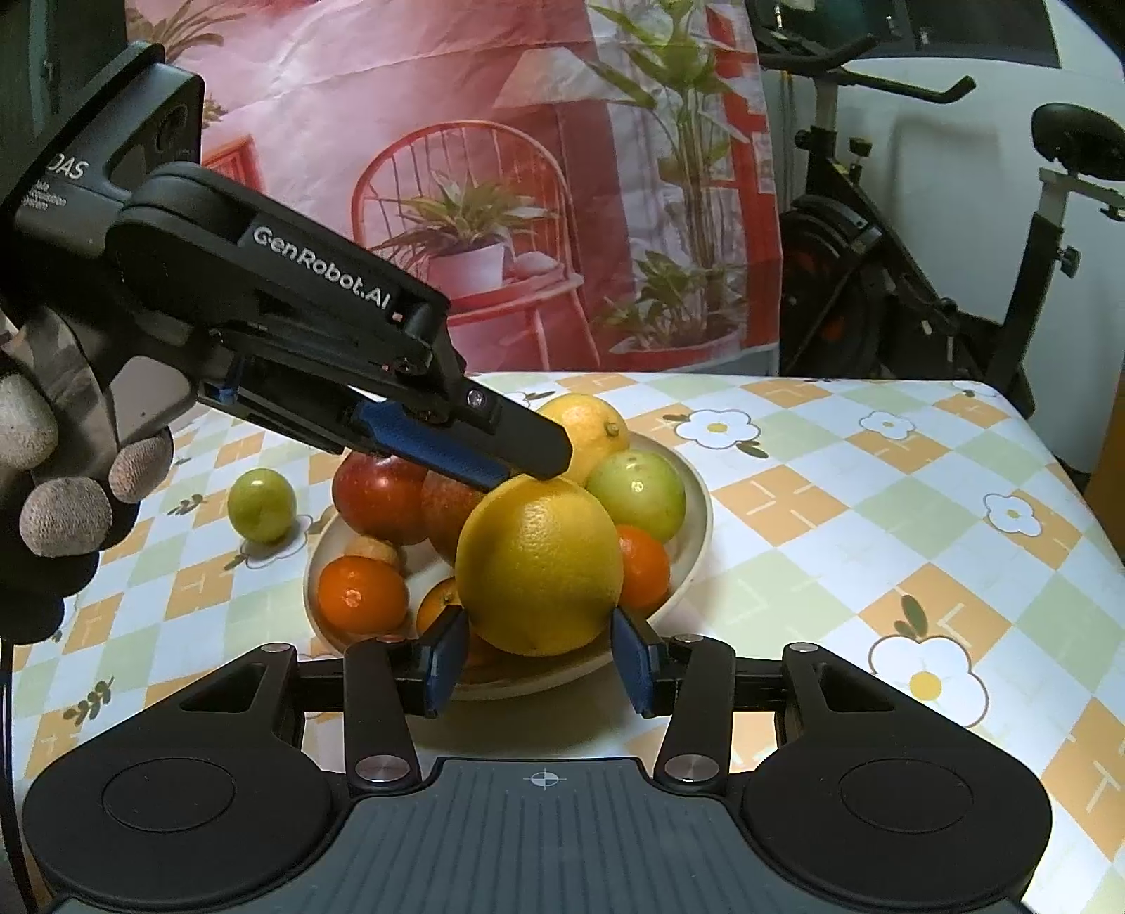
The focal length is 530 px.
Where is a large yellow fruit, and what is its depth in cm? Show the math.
Position in the image: (541, 576)
Opposite edges: (538, 481), (538, 656)
Apparent span = 656 - 481 = 175 px
Physical span: about 5.3 cm
Distance from the camera = focal length * physical span / apparent span = 530 * 5.3 / 175 = 16.1 cm
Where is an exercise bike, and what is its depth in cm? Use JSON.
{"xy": [861, 309], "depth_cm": 95.6}
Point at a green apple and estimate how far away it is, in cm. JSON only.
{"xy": [264, 499], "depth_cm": 29.2}
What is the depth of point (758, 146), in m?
0.89
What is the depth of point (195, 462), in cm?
46.0
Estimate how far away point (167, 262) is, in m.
0.08
